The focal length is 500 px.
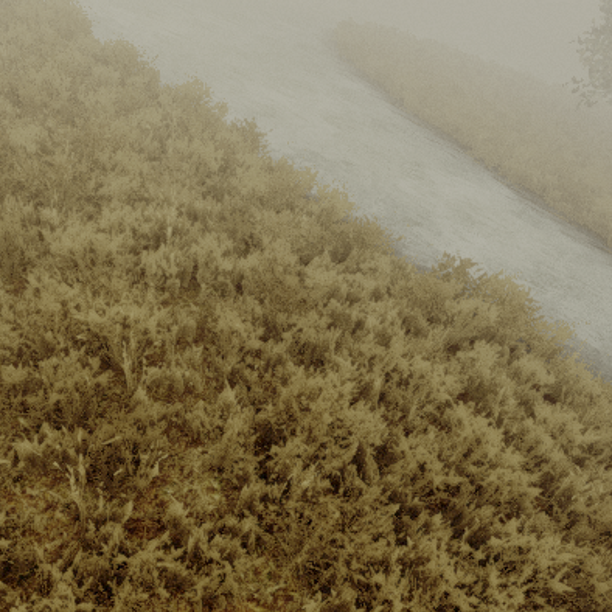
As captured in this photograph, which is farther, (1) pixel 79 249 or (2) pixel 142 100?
(2) pixel 142 100

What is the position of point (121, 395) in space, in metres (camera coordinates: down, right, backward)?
(0.75, -1.51, -3.97)

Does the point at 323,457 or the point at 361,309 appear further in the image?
the point at 361,309

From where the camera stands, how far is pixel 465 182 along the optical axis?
1268 centimetres

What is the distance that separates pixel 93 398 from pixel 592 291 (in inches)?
366

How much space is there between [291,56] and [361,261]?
13.5 meters

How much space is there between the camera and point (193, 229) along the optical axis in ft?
18.8

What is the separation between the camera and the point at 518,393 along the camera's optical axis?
539cm

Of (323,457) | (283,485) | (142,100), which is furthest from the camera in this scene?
(142,100)

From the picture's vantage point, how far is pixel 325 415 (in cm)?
363

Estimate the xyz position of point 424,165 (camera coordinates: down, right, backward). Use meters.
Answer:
(-3.30, 2.87, -12.80)

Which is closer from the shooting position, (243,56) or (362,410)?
(362,410)

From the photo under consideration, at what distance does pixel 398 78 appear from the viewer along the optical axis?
698 inches

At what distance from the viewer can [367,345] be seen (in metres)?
5.12

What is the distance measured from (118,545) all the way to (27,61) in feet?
26.1

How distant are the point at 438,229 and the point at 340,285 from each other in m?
4.40

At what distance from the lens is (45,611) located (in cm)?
236

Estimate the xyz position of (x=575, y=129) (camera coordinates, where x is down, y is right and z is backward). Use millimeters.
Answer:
(-6887, 10850, -21600)

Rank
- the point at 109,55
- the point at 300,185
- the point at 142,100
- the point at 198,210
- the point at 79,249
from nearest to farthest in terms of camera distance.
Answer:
the point at 79,249 → the point at 198,210 → the point at 300,185 → the point at 142,100 → the point at 109,55

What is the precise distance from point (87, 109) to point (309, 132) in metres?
5.50

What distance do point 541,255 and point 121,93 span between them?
8166 millimetres

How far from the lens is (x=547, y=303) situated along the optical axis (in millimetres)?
8474

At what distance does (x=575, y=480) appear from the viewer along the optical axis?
172 inches
